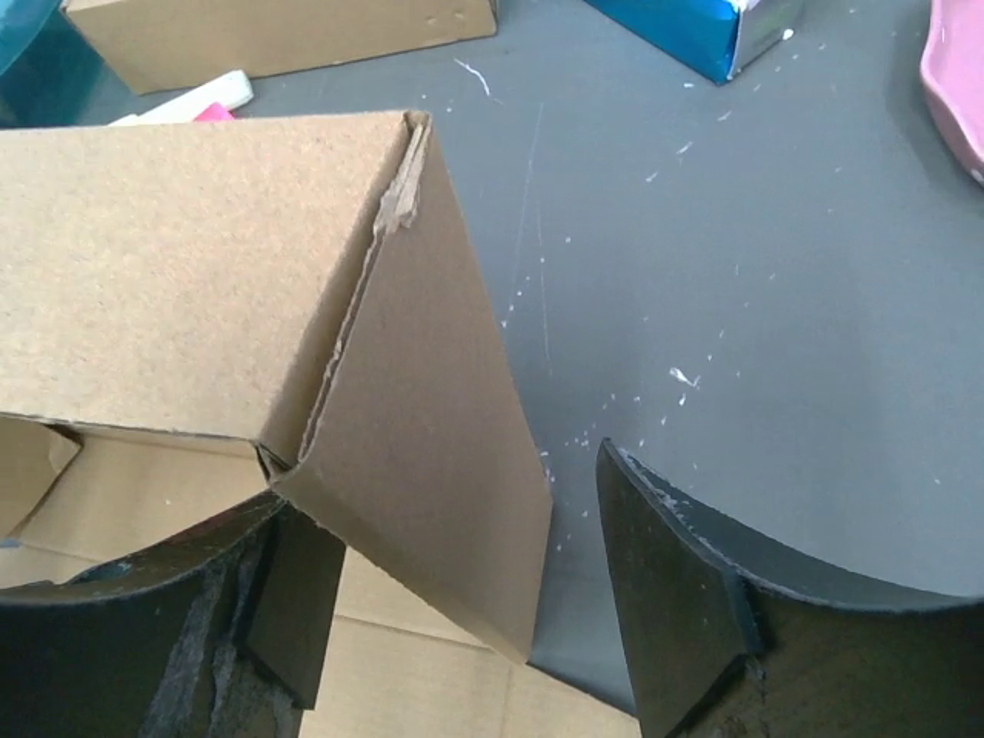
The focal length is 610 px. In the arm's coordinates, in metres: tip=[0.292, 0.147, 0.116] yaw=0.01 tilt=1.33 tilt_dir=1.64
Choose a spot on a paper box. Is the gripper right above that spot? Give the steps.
Paper box: at (243, 303)
Where the gripper would land: (476, 456)
Error right in the picture ≈ -0.010 m
Error up in the picture ≈ -0.005 m (as if seen from straight overhead; perspective puts the point's pixel above the landing spot)
Picture right, in the arm's axes = (cos(yaw), sin(yaw)) = (cos(0.01), sin(0.01)) = (1.000, 0.010)
Picture up, in the arm's axes = (-sin(yaw), cos(yaw)) = (-0.010, 1.000)
Move = error right · picture right + error up · picture up = -0.010 · (1.000, 0.010) + (-0.005) · (-0.010, 1.000) = (-0.010, -0.005) m
New position = tip + move = (0.292, 0.147) + (-0.010, -0.005) = (0.282, 0.142) m
Length of the move = √((-0.010)² + (-0.005)²) = 0.011 m
Lined up (within 0.02 m)? 0.011 < 0.02, so yes
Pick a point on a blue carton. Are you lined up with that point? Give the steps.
Blue carton: at (715, 37)
Where the gripper would land: (476, 456)
Error right in the picture ≈ 0.099 m
Error up in the picture ≈ 0.225 m
Picture right, in the arm's axes = (cos(yaw), sin(yaw)) = (cos(0.01), sin(0.01)) = (1.000, 0.010)
Picture up, in the arm's axes = (-sin(yaw), cos(yaw)) = (-0.010, 1.000)
Move = error right · picture right + error up · picture up = 0.099 · (1.000, 0.010) + 0.225 · (-0.010, 1.000) = (0.097, 0.226) m
New position = tip + move = (0.292, 0.147) + (0.097, 0.226) = (0.389, 0.373) m
Length of the move = √(0.097² + 0.226²) = 0.246 m
Lined up (within 0.02 m)? 0.246 ≥ 0.02, so no
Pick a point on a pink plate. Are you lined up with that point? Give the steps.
Pink plate: at (950, 68)
Where the gripper would land: (476, 456)
Error right in the picture ≈ 0.193 m
Error up in the picture ≈ 0.188 m
Picture right, in the arm's axes = (cos(yaw), sin(yaw)) = (cos(0.01), sin(0.01)) = (1.000, 0.010)
Picture up, in the arm's axes = (-sin(yaw), cos(yaw)) = (-0.010, 1.000)
Move = error right · picture right + error up · picture up = 0.193 · (1.000, 0.010) + 0.188 · (-0.010, 1.000) = (0.191, 0.190) m
New position = tip + move = (0.292, 0.147) + (0.191, 0.190) = (0.483, 0.337) m
Length of the move = √(0.191² + 0.190²) = 0.269 m
Lined up (within 0.02 m)? 0.269 ≥ 0.02, so no
